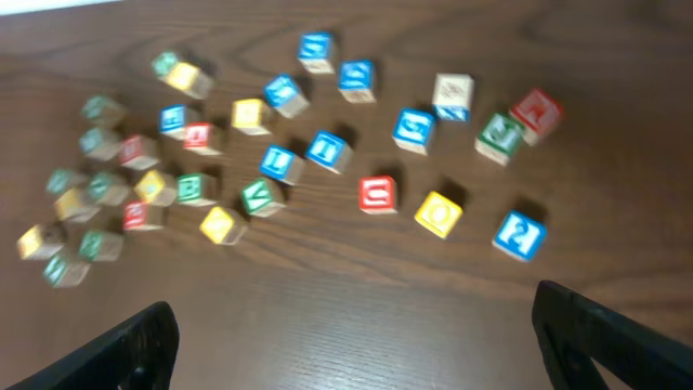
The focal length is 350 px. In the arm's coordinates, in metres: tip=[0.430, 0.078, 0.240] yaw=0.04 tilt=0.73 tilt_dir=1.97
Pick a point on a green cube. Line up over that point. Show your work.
Green cube: pixel (263, 199)
Spot straight below the gripper: (422, 294)
Error right in the picture ≈ -0.151 m
Error up in the picture ≈ 0.089 m
Picture right, in the arm's axes = (cos(yaw), sin(yaw)) = (cos(0.04), sin(0.04)) = (0.999, 0.040)
Picture up, in the arm's axes = (-sin(yaw), cos(yaw)) = (-0.040, 0.999)
Move = error right × picture right + error up × picture up = -0.151 × (0.999, 0.040) + 0.089 × (-0.040, 0.999) = (-0.154, 0.083) m
Goal = tip + move = (0.430, 0.078) + (-0.154, 0.083) = (0.276, 0.161) m
Length of the move = √((-0.154)² + 0.083²) = 0.175 m
Already lined up (within 0.02 m)? 0.175 ≥ 0.02, so no
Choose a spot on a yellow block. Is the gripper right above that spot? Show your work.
Yellow block: pixel (439, 212)
Spot straight below the gripper: (422, 294)
Error right in the picture ≈ 0.020 m
Error up in the picture ≈ 0.068 m
Picture right, in the arm's axes = (cos(yaw), sin(yaw)) = (cos(0.04), sin(0.04)) = (0.999, 0.040)
Picture up, in the arm's axes = (-sin(yaw), cos(yaw)) = (-0.040, 0.999)
Move = error right × picture right + error up × picture up = 0.020 × (0.999, 0.040) + 0.068 × (-0.040, 0.999) = (0.017, 0.069) m
Goal = tip + move = (0.430, 0.078) + (0.017, 0.069) = (0.447, 0.147) m
Length of the move = √(0.017² + 0.069²) = 0.071 m
Lined up (within 0.02 m)? 0.071 ≥ 0.02, so no
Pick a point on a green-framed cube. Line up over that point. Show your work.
Green-framed cube: pixel (198, 190)
Spot straight below the gripper: (422, 294)
Error right in the picture ≈ -0.232 m
Error up in the picture ≈ 0.105 m
Picture right, in the arm's axes = (cos(yaw), sin(yaw)) = (cos(0.04), sin(0.04)) = (0.999, 0.040)
Picture up, in the arm's axes = (-sin(yaw), cos(yaw)) = (-0.040, 0.999)
Move = error right × picture right + error up × picture up = -0.232 × (0.999, 0.040) + 0.105 × (-0.040, 0.999) = (-0.236, 0.096) m
Goal = tip + move = (0.430, 0.078) + (-0.236, 0.096) = (0.194, 0.174) m
Length of the move = √((-0.236)² + 0.096²) = 0.255 m
Already lined up (within 0.02 m)? 0.255 ≥ 0.02, so no
